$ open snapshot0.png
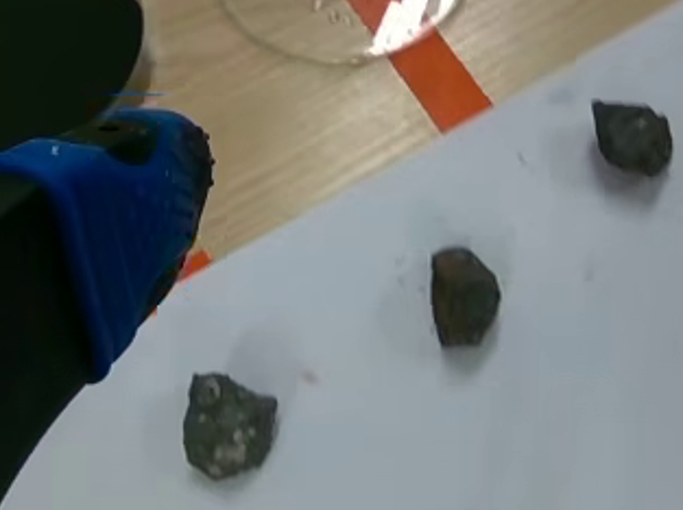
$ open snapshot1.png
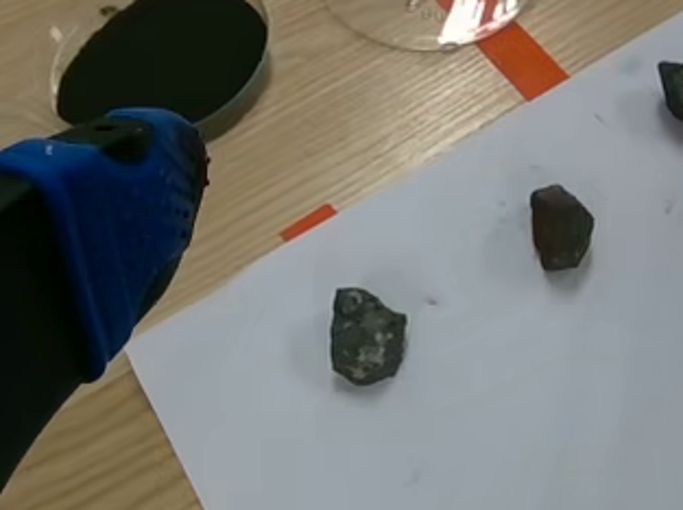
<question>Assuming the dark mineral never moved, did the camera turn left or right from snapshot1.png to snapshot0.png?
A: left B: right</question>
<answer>B</answer>
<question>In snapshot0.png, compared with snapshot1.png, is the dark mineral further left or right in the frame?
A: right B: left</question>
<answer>B</answer>
